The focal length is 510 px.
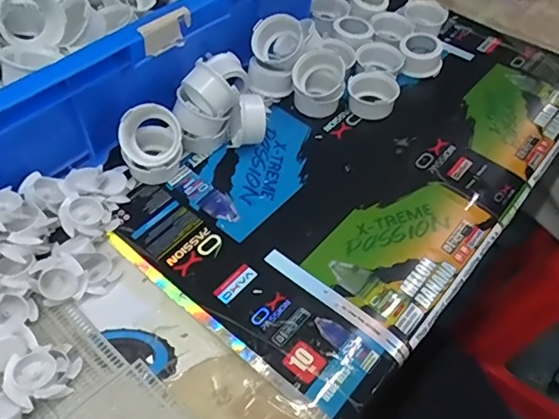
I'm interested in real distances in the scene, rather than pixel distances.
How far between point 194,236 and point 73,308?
11.4 centimetres

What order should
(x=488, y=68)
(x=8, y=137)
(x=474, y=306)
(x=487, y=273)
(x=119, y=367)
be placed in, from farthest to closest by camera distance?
(x=487, y=273) > (x=474, y=306) > (x=488, y=68) > (x=8, y=137) > (x=119, y=367)

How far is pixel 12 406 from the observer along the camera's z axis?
33.6cm

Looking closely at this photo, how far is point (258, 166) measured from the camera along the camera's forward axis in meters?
0.501

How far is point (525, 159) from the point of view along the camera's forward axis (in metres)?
0.512

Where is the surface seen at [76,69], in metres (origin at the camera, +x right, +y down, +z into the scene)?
(-0.160, -0.111, 0.400)

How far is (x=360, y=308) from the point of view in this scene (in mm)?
406

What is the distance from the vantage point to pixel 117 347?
0.386m

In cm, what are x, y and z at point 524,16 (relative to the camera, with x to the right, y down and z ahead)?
(32.0, -25.1, 66.1)

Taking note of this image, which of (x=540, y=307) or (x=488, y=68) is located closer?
(x=488, y=68)

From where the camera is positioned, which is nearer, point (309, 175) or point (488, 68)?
point (309, 175)

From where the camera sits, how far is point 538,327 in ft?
2.849

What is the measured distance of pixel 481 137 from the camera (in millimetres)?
528

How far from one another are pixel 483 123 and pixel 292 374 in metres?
0.338

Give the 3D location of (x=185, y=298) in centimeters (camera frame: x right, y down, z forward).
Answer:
(-7.6, 7.2, 41.2)

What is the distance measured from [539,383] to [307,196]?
0.917 meters

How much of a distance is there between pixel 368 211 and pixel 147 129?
0.221 m

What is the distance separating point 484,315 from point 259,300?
68.7 cm

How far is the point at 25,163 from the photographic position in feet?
1.416

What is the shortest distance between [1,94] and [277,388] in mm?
299

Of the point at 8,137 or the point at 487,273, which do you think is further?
the point at 487,273

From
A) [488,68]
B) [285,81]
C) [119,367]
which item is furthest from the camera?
[488,68]

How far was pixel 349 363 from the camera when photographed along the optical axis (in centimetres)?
37.9
